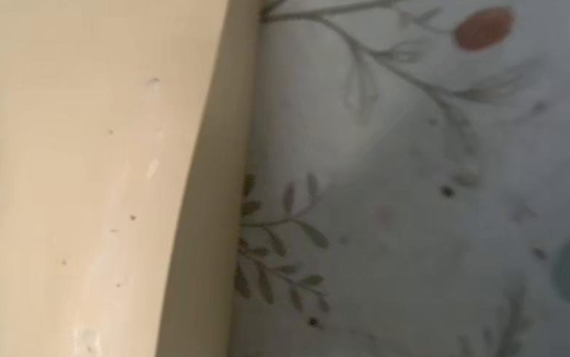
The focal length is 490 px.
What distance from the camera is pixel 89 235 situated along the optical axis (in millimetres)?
129

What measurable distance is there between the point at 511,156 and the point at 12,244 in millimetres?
141

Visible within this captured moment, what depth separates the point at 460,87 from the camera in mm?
87

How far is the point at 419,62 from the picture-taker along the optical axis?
8.9 cm

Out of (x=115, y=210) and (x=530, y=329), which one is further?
(x=115, y=210)

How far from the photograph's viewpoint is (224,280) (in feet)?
0.36

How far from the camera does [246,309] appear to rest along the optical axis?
0.379 ft

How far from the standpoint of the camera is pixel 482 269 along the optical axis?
0.09 metres

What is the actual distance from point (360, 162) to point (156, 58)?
1.94 inches

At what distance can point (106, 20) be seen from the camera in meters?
0.11

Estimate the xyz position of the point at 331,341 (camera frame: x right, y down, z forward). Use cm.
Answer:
(0.9, 3.2, 10.7)

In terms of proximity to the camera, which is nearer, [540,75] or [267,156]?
[540,75]

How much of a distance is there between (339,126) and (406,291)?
0.103ft

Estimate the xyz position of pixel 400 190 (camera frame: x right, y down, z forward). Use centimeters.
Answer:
(2.0, 0.2, 9.5)

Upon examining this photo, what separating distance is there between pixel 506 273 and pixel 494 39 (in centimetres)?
3.6

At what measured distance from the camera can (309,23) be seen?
0.10 m

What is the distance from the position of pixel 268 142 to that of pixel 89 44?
5.3 centimetres

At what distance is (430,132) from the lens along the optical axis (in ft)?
0.30

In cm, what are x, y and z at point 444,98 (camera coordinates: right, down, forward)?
(2.5, -1.2, 8.9)

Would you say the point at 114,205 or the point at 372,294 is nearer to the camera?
the point at 372,294
